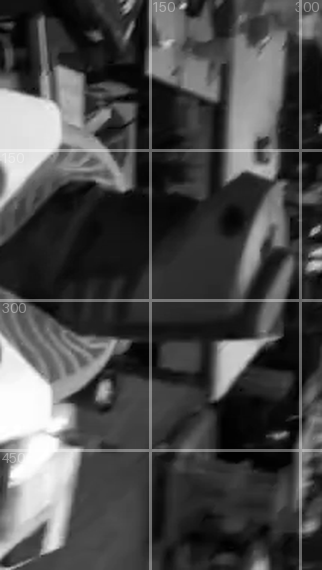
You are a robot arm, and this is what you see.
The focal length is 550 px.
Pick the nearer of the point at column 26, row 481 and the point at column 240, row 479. The point at column 26, row 481.
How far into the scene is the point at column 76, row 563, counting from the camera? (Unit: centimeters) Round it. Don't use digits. Three hundred five centimetres.
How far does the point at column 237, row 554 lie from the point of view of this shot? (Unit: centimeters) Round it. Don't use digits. Four hundred forty-seven centimetres.
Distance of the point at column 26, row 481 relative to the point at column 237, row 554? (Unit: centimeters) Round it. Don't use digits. Four hundred ten centimetres.
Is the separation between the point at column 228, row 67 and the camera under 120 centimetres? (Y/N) N.
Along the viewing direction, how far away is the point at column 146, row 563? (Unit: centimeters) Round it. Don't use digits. Four hundred six centimetres.
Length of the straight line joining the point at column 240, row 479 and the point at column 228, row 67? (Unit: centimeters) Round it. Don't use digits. Three hundred six centimetres.
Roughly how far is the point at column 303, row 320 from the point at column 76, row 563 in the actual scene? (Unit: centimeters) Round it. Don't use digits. Two hundred ninety-nine centimetres.
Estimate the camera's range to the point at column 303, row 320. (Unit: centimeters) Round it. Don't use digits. Five hundred eighteen centimetres.
